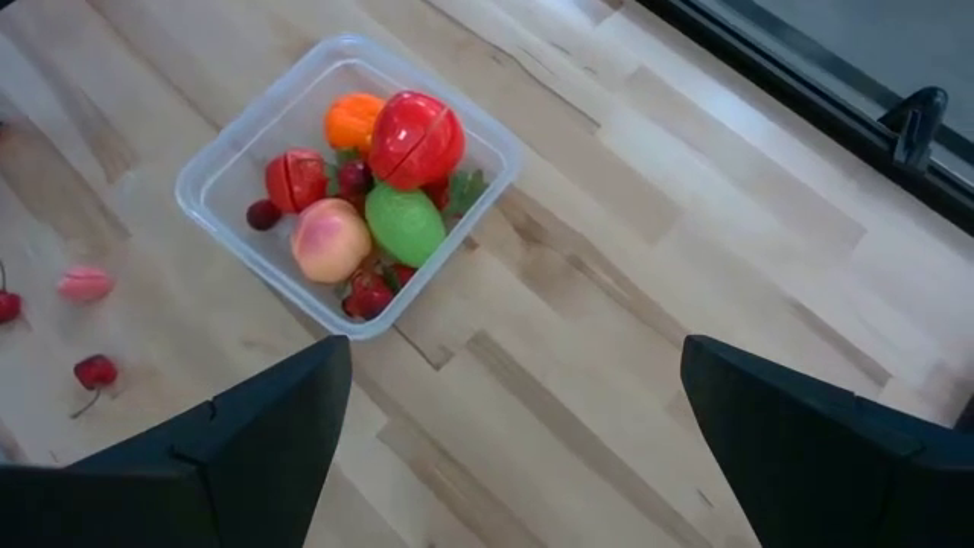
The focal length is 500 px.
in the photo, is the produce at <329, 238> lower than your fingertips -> No.
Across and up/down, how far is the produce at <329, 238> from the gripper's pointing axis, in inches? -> It's 4.4 in left and 1.4 in down in the gripper's frame.
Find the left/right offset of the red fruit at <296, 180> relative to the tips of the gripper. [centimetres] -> 14.0 cm left, more or less.
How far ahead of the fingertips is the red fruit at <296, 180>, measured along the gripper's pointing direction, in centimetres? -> 24.2 cm forward.
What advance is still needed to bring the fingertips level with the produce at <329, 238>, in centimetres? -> It's 21.3 cm.
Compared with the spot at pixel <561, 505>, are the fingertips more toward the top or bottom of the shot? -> The fingertips are nearer the top of the shot than the spot at pixel <561, 505>.
